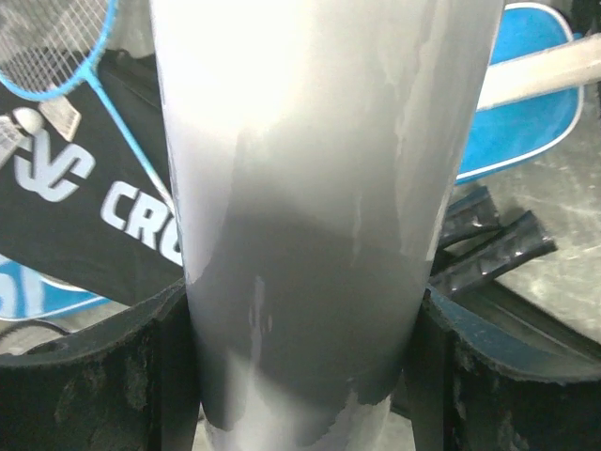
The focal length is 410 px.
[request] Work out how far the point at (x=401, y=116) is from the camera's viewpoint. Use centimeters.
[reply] Somewhere near 6.1cm.
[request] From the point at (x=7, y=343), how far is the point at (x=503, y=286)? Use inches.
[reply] About 21.2in.
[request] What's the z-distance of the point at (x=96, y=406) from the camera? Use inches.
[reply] That's 2.7in.
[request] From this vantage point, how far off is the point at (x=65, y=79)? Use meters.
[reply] It's roughly 0.414m from the lens.
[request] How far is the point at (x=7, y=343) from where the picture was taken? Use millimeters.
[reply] It's roughly 490mm from the lens.
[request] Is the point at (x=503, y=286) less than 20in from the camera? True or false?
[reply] true
